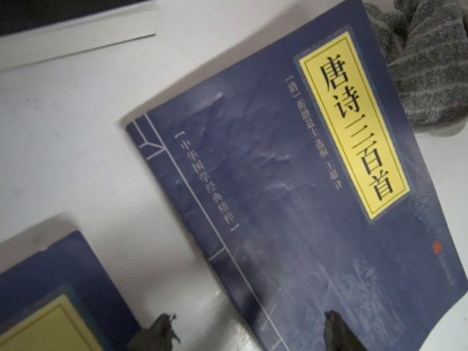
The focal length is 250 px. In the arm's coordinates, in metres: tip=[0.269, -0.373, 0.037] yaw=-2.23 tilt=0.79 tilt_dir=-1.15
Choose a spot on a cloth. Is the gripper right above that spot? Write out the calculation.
Cloth: pixel (430, 53)
Spot straight below the gripper: (221, 308)
Offset right in the image ~ 0.125 m
Offset up in the image ~ 0.141 m
Image right, in the arm's axes = (cos(yaw), sin(yaw)) = (cos(-2.23), sin(-2.23)) = (-0.612, -0.790)
Image up, in the arm's axes = (-sin(yaw), cos(yaw)) = (0.790, -0.612)
Move = offset right * image right + offset up * image up = 0.125 * (-0.612, -0.790) + 0.141 * (0.790, -0.612) = (0.035, -0.185) m
Target = tip + move = (0.269, -0.373) + (0.035, -0.185) = (0.304, -0.558) m
Length of the move = sqrt(0.035**2 + (-0.185)**2) = 0.188 m
Lined up (within 0.02 m)? 0.188 >= 0.02, so no
